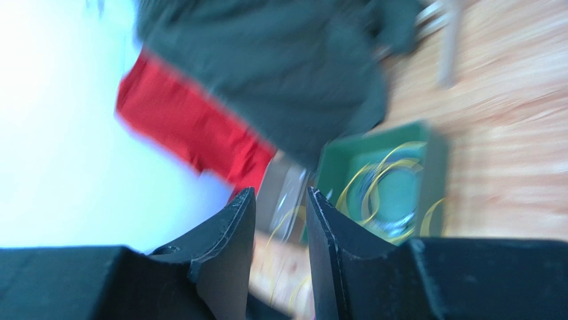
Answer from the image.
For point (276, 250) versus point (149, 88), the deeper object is point (149, 88).
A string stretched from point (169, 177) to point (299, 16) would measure 61 cm.
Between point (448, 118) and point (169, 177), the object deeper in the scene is point (169, 177).
